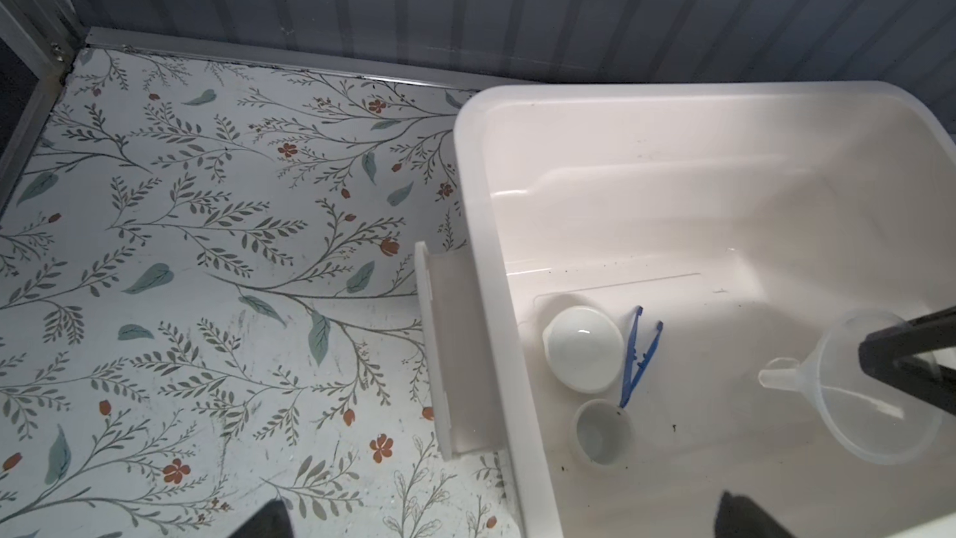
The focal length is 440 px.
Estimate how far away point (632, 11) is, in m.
0.443
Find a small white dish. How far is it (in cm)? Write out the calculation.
Position in the image: (585, 345)
Edges: (554, 318), (614, 379)
Size in the image = √((614 - 554)² + (379 - 318)²) = 86 px
True size ≈ 6.3 cm
Distance = focal length · true size / size in the image = 440 · 6.3 / 86 = 32.2 cm
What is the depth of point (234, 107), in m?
0.398
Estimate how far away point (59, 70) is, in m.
0.397
